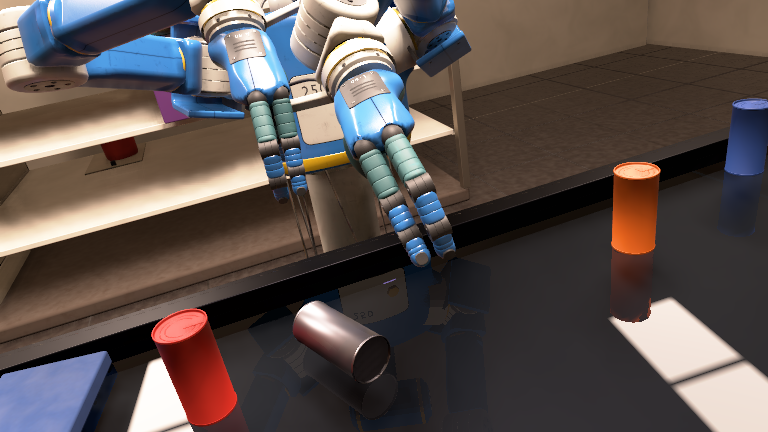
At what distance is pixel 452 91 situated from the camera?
299.8 cm

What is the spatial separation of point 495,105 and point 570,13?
1684 millimetres

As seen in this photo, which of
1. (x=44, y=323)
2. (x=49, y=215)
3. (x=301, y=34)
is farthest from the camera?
(x=49, y=215)

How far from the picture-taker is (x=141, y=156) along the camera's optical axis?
11.901 feet

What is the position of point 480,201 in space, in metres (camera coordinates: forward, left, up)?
(3.260, -0.584, 0.088)

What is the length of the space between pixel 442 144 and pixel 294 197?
4.492 feet

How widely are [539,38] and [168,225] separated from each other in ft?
14.16

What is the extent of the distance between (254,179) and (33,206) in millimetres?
1326

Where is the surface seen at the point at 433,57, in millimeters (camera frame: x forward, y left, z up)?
(1025, -94, 302)

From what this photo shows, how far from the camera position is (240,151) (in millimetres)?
3396

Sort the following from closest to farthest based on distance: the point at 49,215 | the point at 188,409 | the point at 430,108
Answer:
the point at 188,409, the point at 49,215, the point at 430,108

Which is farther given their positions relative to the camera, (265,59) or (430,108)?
(430,108)

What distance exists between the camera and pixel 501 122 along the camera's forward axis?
4559 millimetres

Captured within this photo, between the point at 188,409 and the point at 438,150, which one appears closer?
the point at 188,409

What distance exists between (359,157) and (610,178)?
0.81 metres

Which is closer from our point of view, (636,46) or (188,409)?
(188,409)

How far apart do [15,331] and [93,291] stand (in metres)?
0.38

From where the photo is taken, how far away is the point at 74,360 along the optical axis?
30.70 inches

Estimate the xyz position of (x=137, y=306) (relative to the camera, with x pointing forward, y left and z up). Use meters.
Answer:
(2.794, 1.279, -0.470)

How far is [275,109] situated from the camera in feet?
1.59

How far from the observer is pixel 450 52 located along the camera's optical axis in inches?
41.41

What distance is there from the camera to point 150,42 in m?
0.84

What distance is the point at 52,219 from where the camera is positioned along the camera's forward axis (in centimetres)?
282.6
